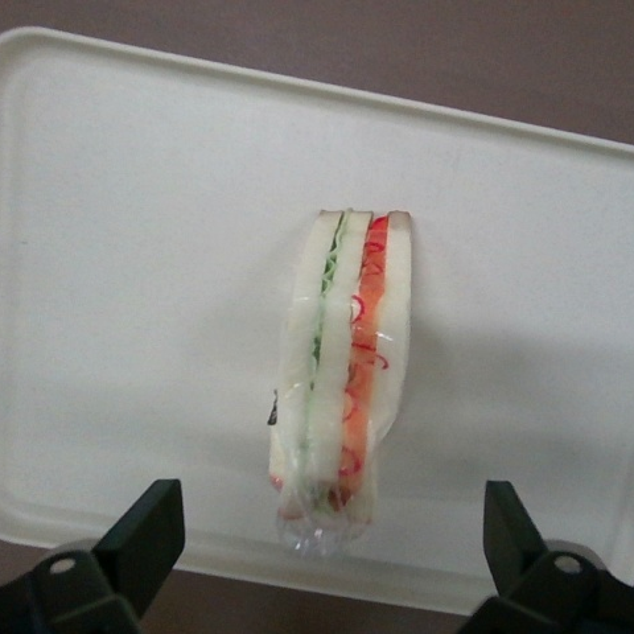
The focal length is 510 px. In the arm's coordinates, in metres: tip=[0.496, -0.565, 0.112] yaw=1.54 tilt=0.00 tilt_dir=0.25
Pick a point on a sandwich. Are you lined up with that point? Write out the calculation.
Sandwich: at (340, 382)
Spot straight below the gripper: (343, 446)
Error right in the image ≈ -0.001 m
Error up in the image ≈ 0.024 m
Image right, in the arm's axes = (cos(yaw), sin(yaw)) = (cos(1.54), sin(1.54)) = (0.031, 1.000)
Image up, in the arm's axes = (-sin(yaw), cos(yaw)) = (-1.000, 0.031)
Move = error right * image right + error up * image up = -0.001 * (0.031, 1.000) + 0.024 * (-1.000, 0.031) = (-0.024, 0.000) m
Goal = tip + move = (0.496, -0.565) + (-0.024, 0.000) = (0.472, -0.565) m
Length of the move = sqrt((-0.024)^2 + 0.000^2) = 0.024 m
Lined up (within 0.02 m)? 0.024 >= 0.02, so no
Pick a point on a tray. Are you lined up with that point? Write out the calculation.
Tray: at (110, 266)
Spot straight below the gripper: (343, 446)
Error right in the image ≈ -0.123 m
Error up in the image ≈ 0.065 m
Image right, in the arm's axes = (cos(yaw), sin(yaw)) = (cos(1.54), sin(1.54)) = (0.031, 1.000)
Image up, in the arm's axes = (-sin(yaw), cos(yaw)) = (-1.000, 0.031)
Move = error right * image right + error up * image up = -0.123 * (0.031, 1.000) + 0.065 * (-1.000, 0.031) = (-0.069, -0.121) m
Goal = tip + move = (0.496, -0.565) + (-0.069, -0.121) = (0.427, -0.686) m
Length of the move = sqrt((-0.069)^2 + (-0.121)^2) = 0.139 m
Lined up (within 0.02 m)? 0.139 >= 0.02, so no
